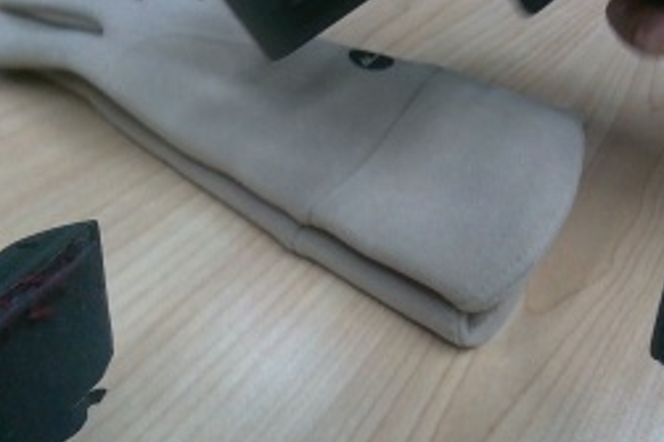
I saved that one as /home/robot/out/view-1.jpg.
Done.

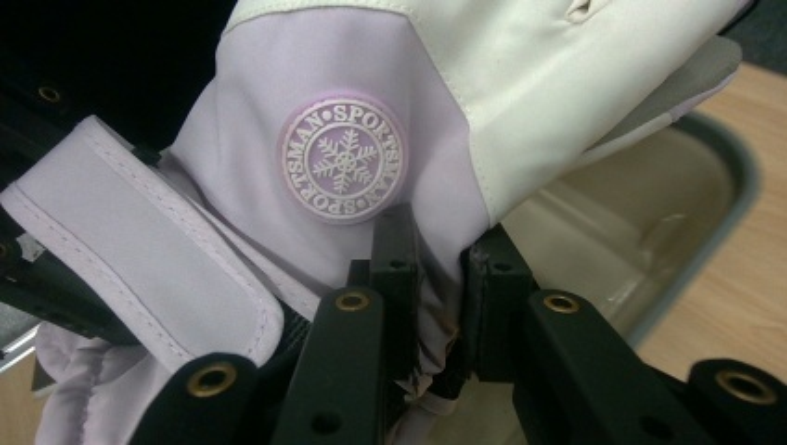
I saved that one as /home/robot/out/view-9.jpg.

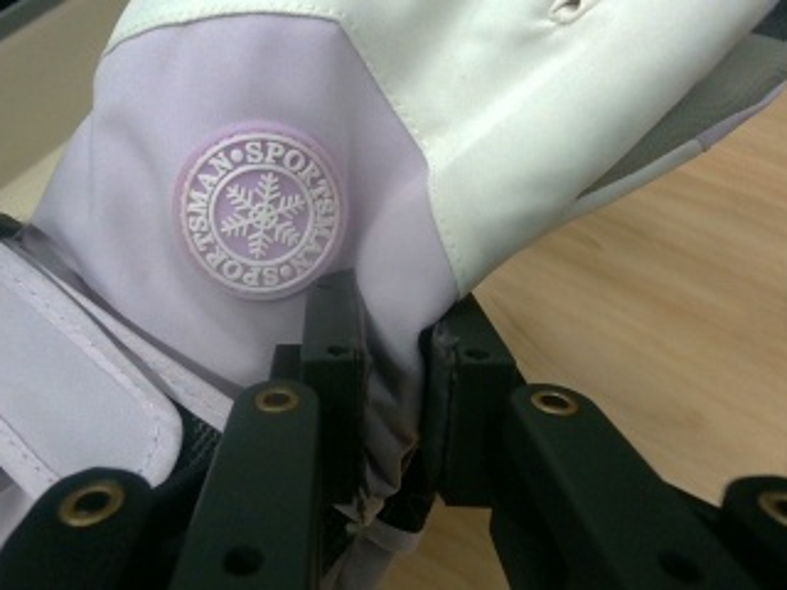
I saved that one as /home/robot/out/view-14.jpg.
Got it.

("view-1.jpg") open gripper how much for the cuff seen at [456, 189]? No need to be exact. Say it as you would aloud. Six centimetres.
